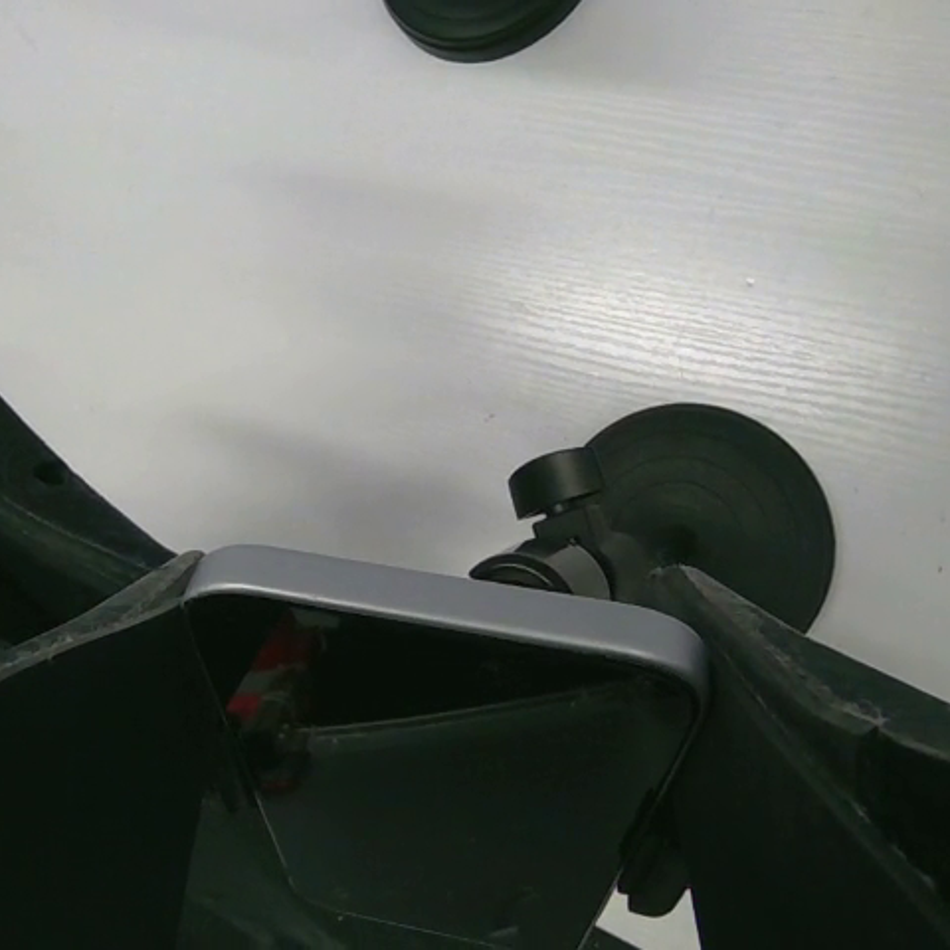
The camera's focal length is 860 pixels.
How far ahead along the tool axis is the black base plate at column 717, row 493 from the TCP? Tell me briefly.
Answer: 12.5 cm in the pointing direction.
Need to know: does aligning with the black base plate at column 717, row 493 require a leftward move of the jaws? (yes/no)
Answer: no
